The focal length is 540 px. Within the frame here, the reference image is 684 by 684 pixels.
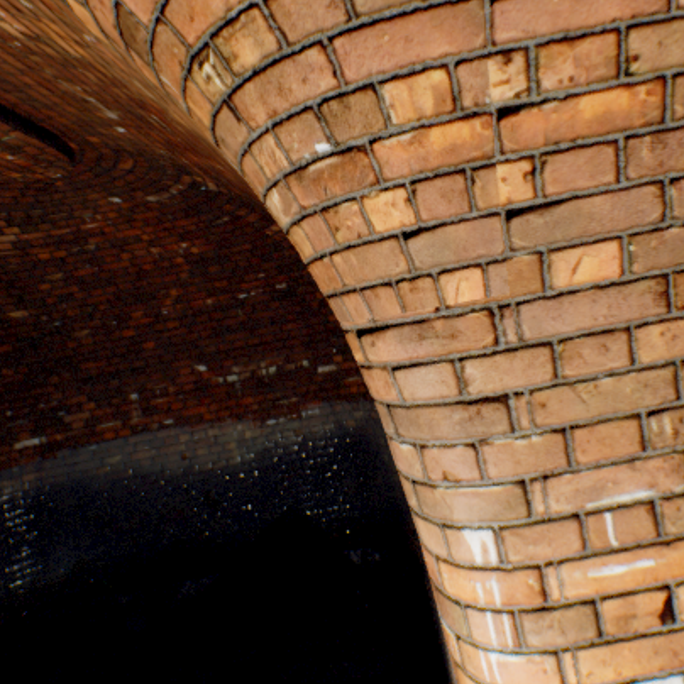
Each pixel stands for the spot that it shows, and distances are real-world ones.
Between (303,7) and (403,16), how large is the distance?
0.17 m

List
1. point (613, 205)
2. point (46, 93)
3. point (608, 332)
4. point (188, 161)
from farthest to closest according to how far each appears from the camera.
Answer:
point (188, 161), point (46, 93), point (608, 332), point (613, 205)

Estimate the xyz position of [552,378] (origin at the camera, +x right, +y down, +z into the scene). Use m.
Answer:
(0.43, 0.07, 1.10)

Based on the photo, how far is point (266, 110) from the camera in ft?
3.26

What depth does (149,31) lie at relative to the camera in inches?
40.3

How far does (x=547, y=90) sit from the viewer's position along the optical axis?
89 centimetres

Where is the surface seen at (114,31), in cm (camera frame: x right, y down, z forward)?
(-51, -70, 114)

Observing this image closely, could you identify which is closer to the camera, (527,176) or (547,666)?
(527,176)

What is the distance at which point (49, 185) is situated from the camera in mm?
4478

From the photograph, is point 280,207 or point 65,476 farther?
point 65,476

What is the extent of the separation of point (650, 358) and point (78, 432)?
6466mm

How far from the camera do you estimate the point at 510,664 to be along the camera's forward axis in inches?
49.1

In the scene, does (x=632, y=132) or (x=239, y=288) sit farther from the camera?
(x=239, y=288)

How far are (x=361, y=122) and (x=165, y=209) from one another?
4530mm

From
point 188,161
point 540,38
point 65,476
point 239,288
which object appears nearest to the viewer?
point 540,38

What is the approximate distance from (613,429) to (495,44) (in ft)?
2.59

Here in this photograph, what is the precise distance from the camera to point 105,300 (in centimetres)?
587

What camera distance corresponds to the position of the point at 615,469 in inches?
45.2

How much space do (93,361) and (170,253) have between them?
5.43ft

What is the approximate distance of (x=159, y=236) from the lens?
5.35m

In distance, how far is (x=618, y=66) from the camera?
2.87 ft

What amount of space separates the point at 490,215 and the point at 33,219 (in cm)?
505

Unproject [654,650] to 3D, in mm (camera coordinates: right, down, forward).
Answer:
(656, 636, 1210)
